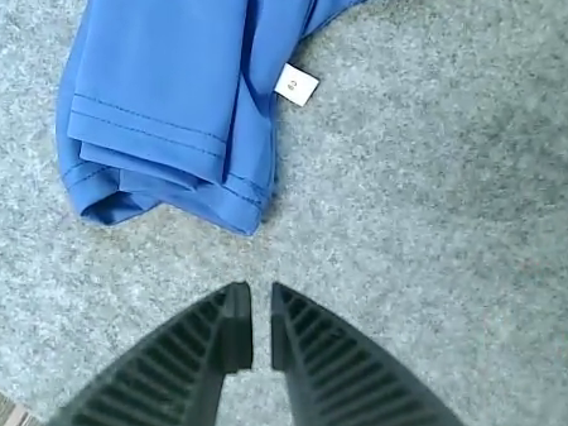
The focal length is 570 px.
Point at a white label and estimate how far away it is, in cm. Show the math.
Location: (295, 85)
Endpoints: (278, 77), (312, 94)
Span in pixels = sqrt((312 - 278)^2 + (94 - 77)^2) = 38 px
Real span: about 1.3 cm
Depth = focal length * real span / span in pixels = 570 * 1.3 / 38 = 19.5 cm
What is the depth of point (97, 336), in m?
0.227
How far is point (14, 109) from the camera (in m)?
0.214
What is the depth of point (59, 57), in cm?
21.0
